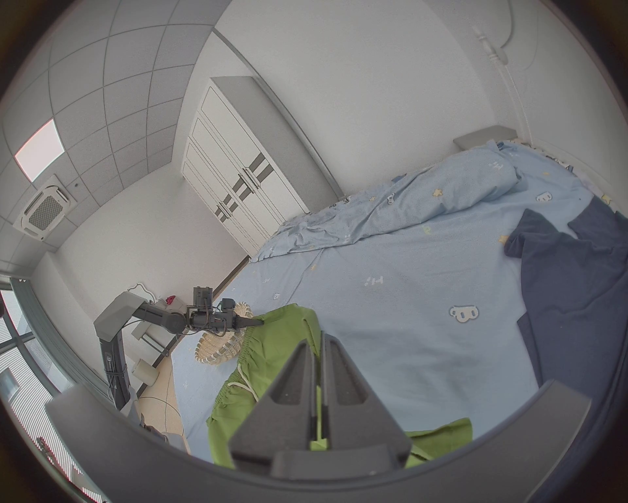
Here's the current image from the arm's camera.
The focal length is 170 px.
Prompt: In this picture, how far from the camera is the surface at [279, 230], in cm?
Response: 134.4 cm

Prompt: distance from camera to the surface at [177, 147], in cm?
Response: 235.9 cm

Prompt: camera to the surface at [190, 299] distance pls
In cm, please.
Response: 263.9 cm

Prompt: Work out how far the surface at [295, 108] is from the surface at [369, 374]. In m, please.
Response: 1.926 m

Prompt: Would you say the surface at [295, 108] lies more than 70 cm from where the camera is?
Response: Yes

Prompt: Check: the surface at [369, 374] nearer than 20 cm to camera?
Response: No

